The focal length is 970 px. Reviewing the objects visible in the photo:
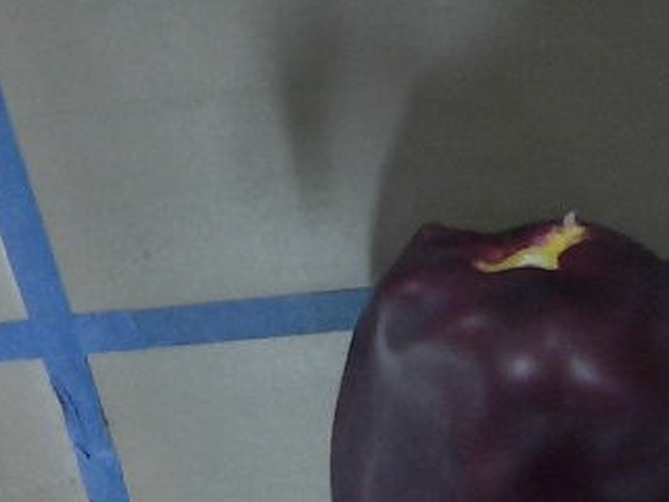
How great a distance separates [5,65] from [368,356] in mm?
91

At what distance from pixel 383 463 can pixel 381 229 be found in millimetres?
56

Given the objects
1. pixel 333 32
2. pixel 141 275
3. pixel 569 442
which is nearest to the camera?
pixel 569 442

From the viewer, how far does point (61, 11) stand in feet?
0.615

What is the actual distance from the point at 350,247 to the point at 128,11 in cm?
6.4

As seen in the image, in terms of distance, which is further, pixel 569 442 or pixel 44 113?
pixel 44 113

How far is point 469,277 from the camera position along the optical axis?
0.163m

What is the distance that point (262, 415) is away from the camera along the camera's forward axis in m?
0.223

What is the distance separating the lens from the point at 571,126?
18.6 cm

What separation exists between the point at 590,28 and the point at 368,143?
48 millimetres

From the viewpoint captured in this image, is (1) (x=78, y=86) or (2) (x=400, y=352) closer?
(2) (x=400, y=352)

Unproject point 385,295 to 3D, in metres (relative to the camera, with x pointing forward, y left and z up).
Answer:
(0.177, -0.009, -0.008)

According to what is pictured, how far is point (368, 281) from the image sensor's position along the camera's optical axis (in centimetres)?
20.5

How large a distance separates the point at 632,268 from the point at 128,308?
108 mm

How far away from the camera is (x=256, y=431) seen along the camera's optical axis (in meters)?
0.225

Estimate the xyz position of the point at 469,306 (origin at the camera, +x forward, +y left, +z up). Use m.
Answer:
(0.156, -0.022, -0.009)

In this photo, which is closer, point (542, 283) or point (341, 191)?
point (542, 283)

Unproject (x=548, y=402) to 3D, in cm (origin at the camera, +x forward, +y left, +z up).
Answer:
(14.7, -3.3, -2.3)

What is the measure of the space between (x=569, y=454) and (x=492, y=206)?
2.47 inches

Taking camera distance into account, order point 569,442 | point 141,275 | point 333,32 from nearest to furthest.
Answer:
point 569,442 < point 333,32 < point 141,275

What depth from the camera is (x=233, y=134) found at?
194 millimetres

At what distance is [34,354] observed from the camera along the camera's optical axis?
0.729ft

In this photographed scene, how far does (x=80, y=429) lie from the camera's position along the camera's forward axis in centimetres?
23.0
